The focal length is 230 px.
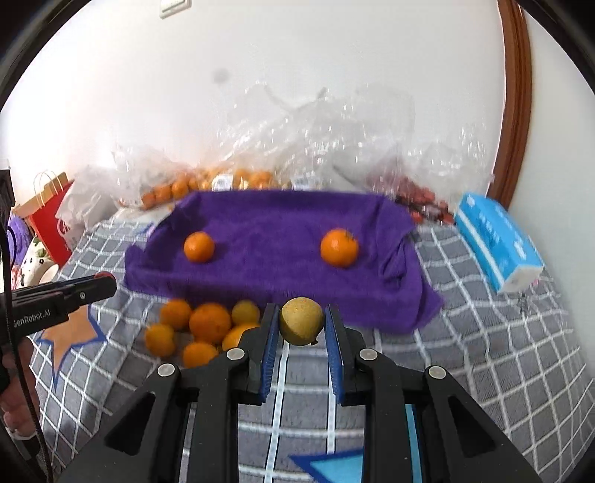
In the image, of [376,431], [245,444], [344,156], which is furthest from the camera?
[344,156]

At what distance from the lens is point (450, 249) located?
27.9 centimetres

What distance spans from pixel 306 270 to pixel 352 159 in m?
0.191

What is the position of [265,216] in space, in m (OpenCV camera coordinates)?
(-0.058, -0.060, 0.363)

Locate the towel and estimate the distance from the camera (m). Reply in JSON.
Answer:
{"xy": [267, 230], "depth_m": 0.332}

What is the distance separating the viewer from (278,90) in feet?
1.265

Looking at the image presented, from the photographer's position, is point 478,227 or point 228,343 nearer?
point 228,343

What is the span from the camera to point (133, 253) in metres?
0.238

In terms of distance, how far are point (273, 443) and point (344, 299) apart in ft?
0.452

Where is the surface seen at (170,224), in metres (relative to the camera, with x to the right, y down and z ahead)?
(-0.195, -0.043, 0.299)

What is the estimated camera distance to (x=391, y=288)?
0.235 meters

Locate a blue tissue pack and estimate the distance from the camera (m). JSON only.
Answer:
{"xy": [496, 241], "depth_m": 0.218}

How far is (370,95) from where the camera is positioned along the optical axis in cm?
37.2

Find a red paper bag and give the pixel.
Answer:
[48,219]

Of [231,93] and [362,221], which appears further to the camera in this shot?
[231,93]

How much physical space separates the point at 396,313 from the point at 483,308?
0.124 m

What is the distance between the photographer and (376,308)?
7.78 inches

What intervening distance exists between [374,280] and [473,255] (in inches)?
6.43

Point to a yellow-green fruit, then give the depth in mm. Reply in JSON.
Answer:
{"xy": [301, 320], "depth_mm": 104}

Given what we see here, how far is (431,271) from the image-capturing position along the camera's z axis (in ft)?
0.858

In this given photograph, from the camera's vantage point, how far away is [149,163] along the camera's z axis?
1.130 ft
